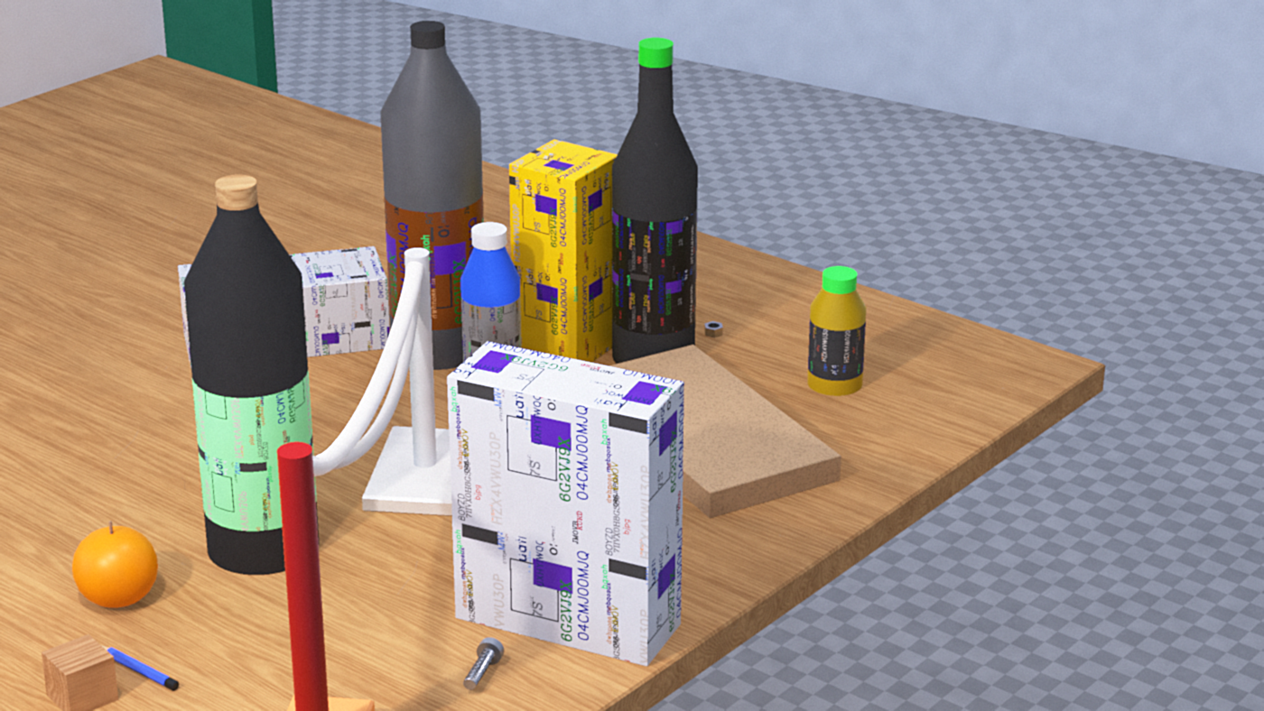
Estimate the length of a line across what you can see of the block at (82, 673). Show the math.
Actual size ≈ 5.0 cm
Opposite edges: (44, 678), (115, 669)
Size in the image = √((115 − 44)² + (678 − 669)²) = 72 px
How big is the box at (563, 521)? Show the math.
Actual size ≈ 21.6 cm
Opposite edges: (562, 644), (566, 357)
Size in the image = √((566 − 562)² + (644 − 357)²) = 287 px
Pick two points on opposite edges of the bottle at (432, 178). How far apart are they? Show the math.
Actual size ≈ 31.8 cm
Opposite edges: (428, 21), (437, 369)
Size in the image = √((437 − 428)² + (369 − 21)²) = 348 px
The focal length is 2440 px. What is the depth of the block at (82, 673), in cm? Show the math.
Distance from the camera = focal length × actual size / size in the image = 2440 × 5.0 / 72 = 169.4 cm
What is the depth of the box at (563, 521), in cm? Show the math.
Distance from the camera = focal length × actual size / size in the image = 2440 × 21.6 / 287 = 183.6 cm
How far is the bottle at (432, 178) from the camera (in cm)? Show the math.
Distance from the camera = focal length × actual size / size in the image = 2440 × 31.8 / 348 = 223.0 cm
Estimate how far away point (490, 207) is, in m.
2.54
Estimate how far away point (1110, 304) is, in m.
4.20
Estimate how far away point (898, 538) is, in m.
3.49
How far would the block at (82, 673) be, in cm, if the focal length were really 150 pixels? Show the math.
Distance from the camera = focal length × actual size / size in the image = 150 × 5.0 / 72 = 10.4 cm
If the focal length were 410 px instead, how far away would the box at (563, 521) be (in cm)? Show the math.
Distance from the camera = focal length × actual size / size in the image = 410 × 21.6 / 287 = 30.9 cm
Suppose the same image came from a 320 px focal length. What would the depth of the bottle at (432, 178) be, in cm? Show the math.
Distance from the camera = focal length × actual size / size in the image = 320 × 31.8 / 348 = 29.2 cm
